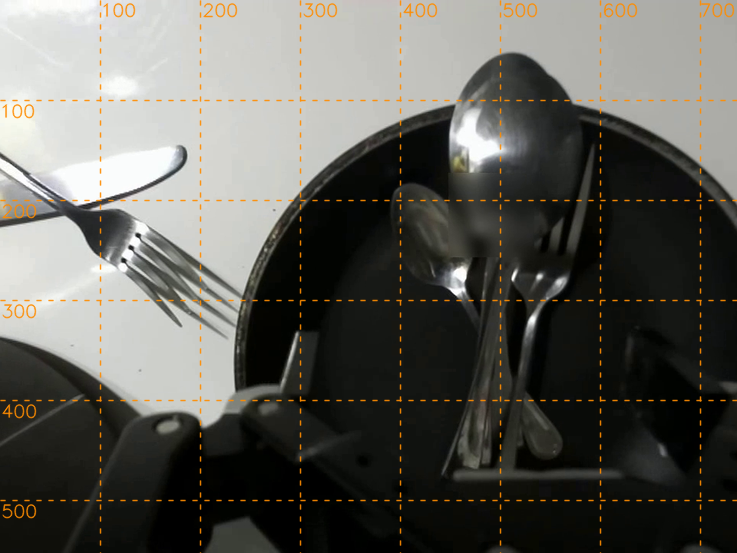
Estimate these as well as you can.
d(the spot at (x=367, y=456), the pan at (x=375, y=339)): 15.5 cm.
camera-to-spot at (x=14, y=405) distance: 22.4 cm.
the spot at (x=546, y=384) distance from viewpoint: 24.3 cm.
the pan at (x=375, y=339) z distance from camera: 24.7 cm.
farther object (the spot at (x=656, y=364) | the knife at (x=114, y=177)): The knife at (x=114, y=177).
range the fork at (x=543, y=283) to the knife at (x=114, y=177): 18.6 cm.
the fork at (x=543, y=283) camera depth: 22.6 cm.
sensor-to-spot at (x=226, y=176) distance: 24.0 cm.
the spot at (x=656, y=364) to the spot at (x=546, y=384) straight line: 10.2 cm.
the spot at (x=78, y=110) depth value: 24.0 cm.
